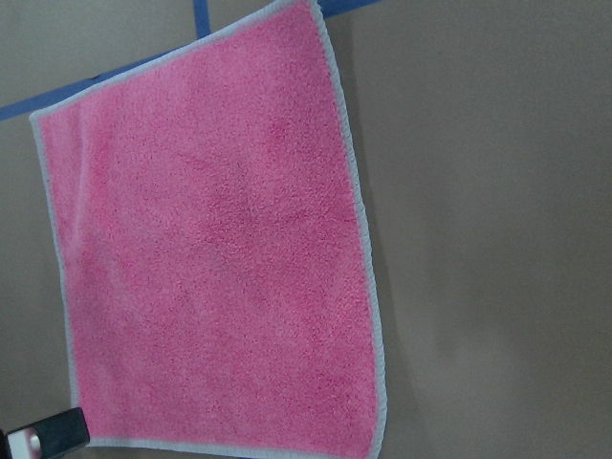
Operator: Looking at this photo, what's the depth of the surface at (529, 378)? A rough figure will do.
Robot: Close to 8 inches.
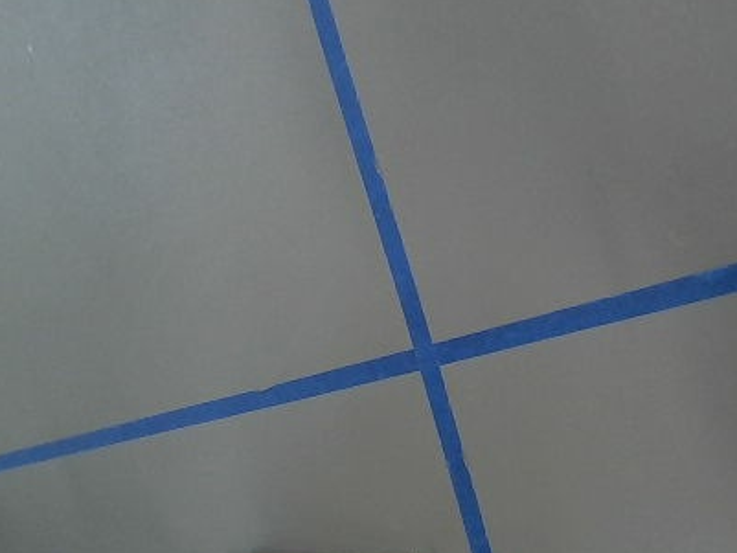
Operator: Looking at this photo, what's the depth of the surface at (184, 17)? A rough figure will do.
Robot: Close to 17 inches.
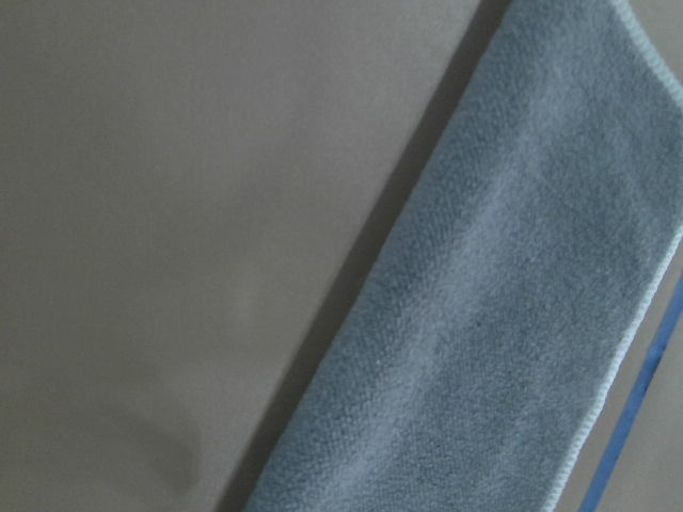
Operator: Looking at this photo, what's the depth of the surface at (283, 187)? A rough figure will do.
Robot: Close to 6 inches.
